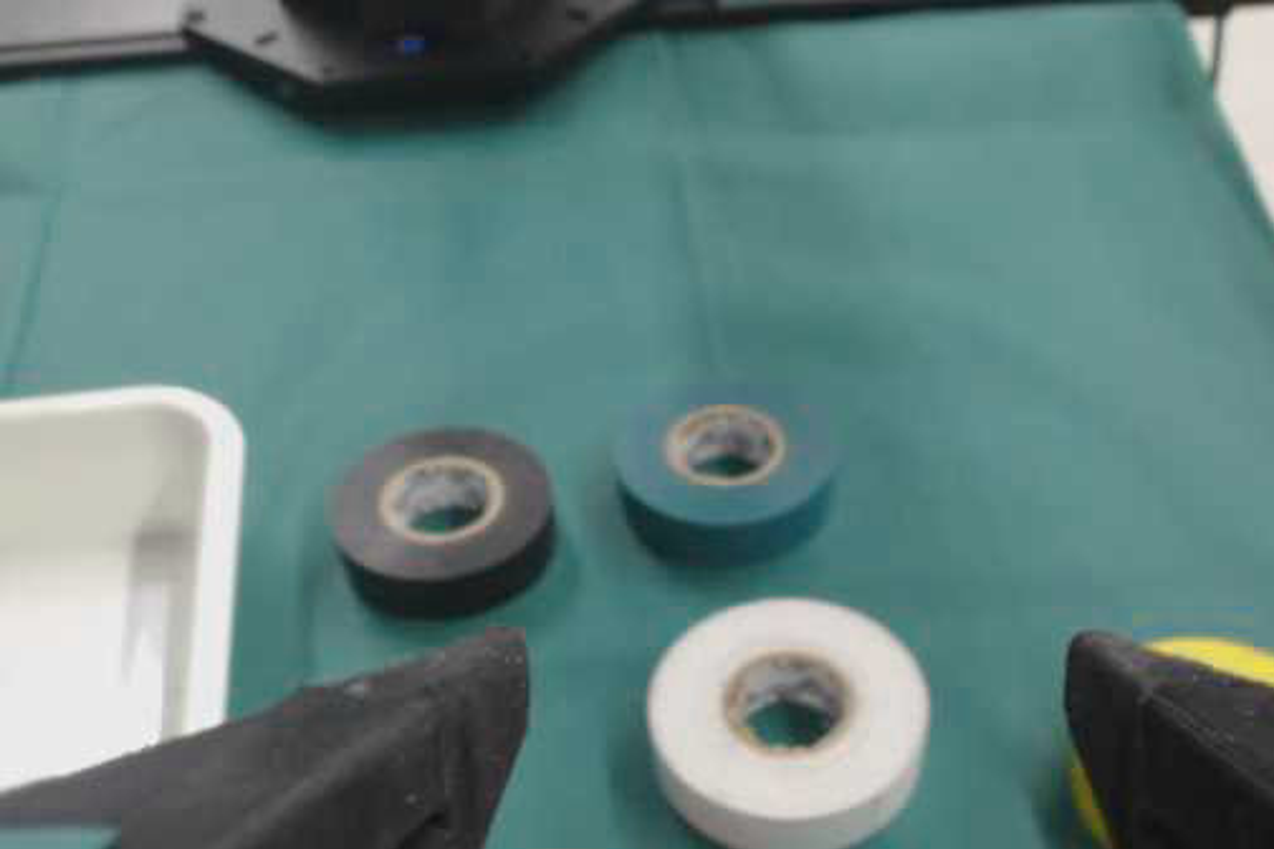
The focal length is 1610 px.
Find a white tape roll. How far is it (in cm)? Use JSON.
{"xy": [812, 797], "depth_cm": 41.9}
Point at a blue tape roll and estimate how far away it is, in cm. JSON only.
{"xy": [726, 468], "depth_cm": 52.3}
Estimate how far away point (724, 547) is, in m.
0.494
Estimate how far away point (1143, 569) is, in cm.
50.2
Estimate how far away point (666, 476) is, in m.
0.503
